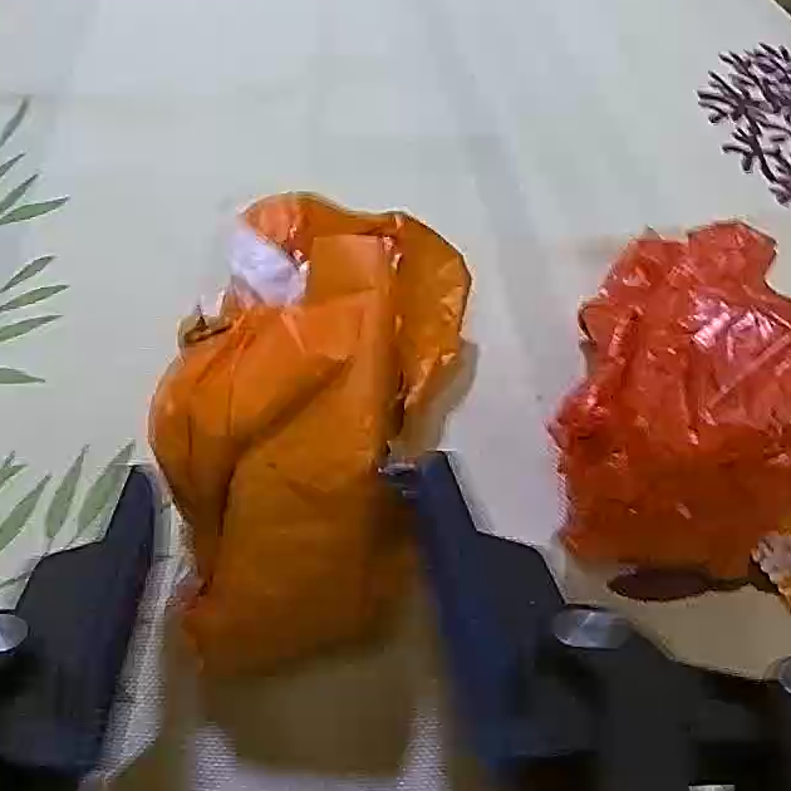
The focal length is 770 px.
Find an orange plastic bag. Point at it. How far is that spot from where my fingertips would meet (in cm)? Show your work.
Where the fingertips would meet: at (284, 496), depth: about 13.1 cm
Orange plastic bag: at (279, 406), depth: about 10.9 cm
Forward = object depth - fingertip depth = 10.9 - 13.1 = -2.2 cm
Right of the fingertips: about -0.1 cm
Down from the fingertips: about -1.9 cm
Distance = sqrt(forward^2 + right^2 + down^2) = sqrt((-2.2)^2 + (-0.1)^2 + (-1.9)^2) = 2.9 cm
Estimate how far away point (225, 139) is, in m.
0.220
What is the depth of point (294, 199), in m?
0.138
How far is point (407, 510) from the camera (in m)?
0.112
